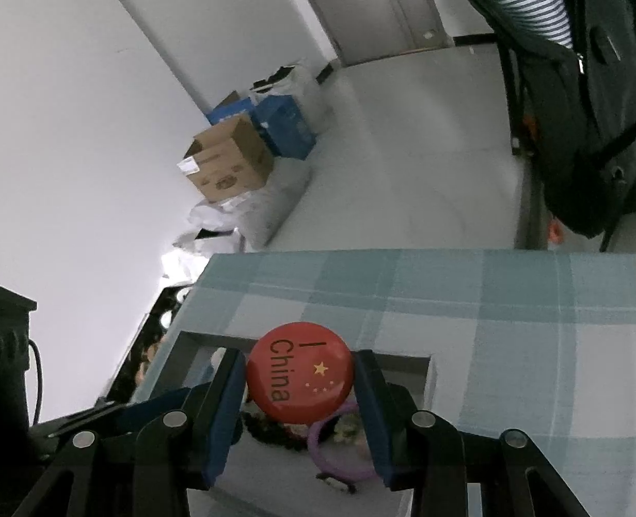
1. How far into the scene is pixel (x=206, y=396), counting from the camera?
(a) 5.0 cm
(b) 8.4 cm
(b) 8.4 cm
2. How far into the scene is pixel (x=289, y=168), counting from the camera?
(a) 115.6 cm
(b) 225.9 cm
(a) 115.6 cm
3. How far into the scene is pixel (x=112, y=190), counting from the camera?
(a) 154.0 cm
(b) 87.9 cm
(b) 87.9 cm
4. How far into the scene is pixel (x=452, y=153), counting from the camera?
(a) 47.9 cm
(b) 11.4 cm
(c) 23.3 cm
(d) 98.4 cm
(d) 98.4 cm
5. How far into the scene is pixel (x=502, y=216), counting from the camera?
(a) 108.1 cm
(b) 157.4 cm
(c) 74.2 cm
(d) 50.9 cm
(c) 74.2 cm
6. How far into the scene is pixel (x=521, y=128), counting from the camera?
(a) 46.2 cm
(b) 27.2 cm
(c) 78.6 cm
(c) 78.6 cm
